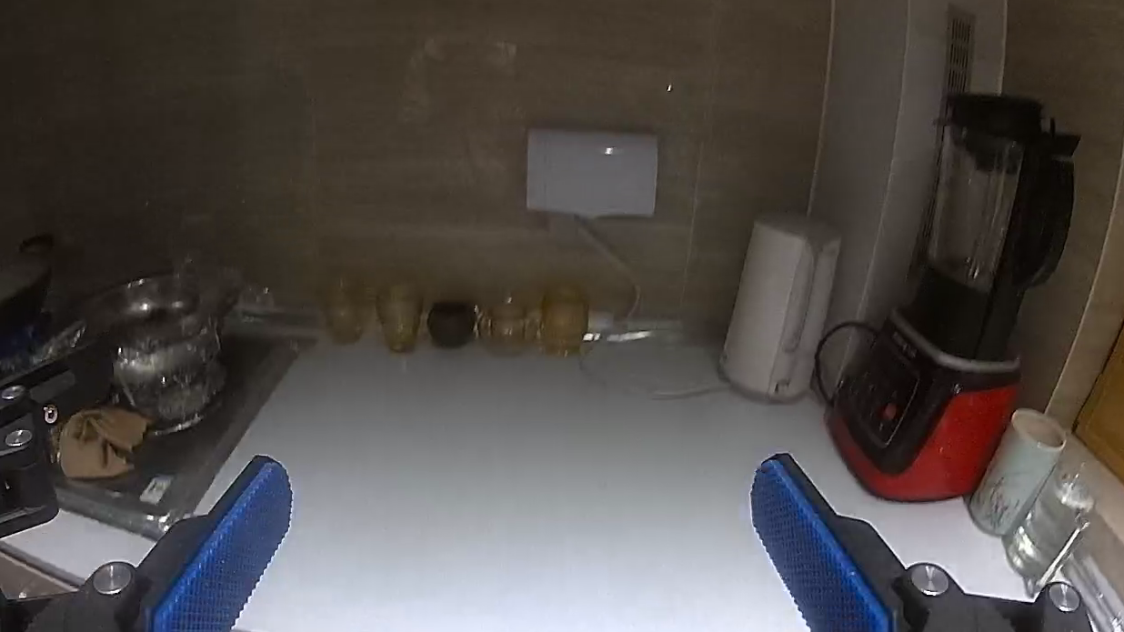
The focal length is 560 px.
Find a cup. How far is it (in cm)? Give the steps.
Location: (396, 301)
Edges: (398, 283), (398, 353)
Span in pixels = 353 - 283 = 70 px
Physical span ≈ 10.7 cm
Distance from the camera = focal length × physical span / span in pixels = 560 × 10.7 / 70 = 85.6 cm
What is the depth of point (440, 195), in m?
0.83
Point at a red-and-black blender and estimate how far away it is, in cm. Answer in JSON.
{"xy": [922, 408], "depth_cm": 49.8}
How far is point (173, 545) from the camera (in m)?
0.07
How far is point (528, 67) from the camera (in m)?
0.75
